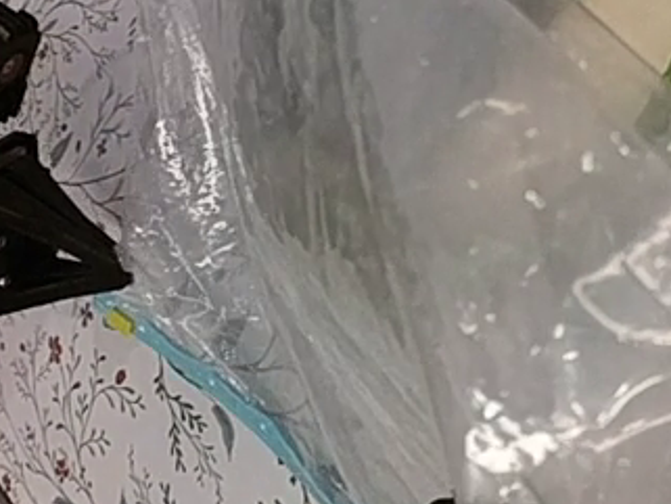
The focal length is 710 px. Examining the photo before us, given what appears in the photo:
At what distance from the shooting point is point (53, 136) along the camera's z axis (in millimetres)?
488

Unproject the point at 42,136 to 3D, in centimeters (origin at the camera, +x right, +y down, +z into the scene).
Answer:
(-22.1, -7.9, 50.1)

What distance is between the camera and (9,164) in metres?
0.324

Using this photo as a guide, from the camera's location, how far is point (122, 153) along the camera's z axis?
41.9cm

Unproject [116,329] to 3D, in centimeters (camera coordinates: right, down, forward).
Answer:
(-12.6, 4.6, 39.6)

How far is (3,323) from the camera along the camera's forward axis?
50.5cm

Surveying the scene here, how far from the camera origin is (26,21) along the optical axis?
0.923 ft

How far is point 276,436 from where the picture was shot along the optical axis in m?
0.293

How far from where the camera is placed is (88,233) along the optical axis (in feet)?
1.039

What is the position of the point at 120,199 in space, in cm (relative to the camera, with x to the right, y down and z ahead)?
(-12.8, -2.8, 41.2)

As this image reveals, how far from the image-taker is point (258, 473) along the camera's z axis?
12.37 inches

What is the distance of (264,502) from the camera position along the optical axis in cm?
31.0
